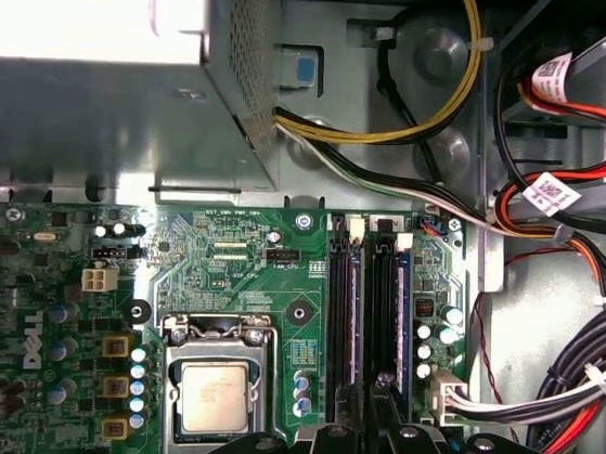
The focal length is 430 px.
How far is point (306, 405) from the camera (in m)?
0.20
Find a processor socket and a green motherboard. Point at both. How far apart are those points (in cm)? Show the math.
Processor socket: pixel (214, 387), depth ≈ 19.4 cm
Green motherboard: pixel (163, 333), depth ≈ 19.4 cm
Difference in the image plane ≈ 3.4 cm
Depth difference = 19.4 - 19.4 = 0.0 cm
Distance = √(difference in the image plane² + depth difference²) = √(3.4² + 0.0²) = 3.4 cm
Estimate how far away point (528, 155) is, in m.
0.22
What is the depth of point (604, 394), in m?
0.15
